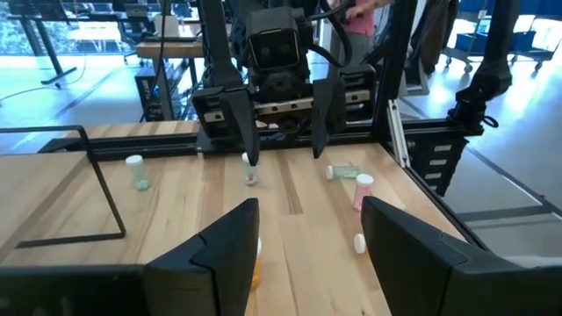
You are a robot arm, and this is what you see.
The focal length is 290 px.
For the pink bottle at x=363, y=180, what's the left/right correction for the gripper?
Answer:
right by 0.116 m
Determine the axial distance between the fingertips and the pink bottle at x=363, y=180.
Answer:
0.318 m
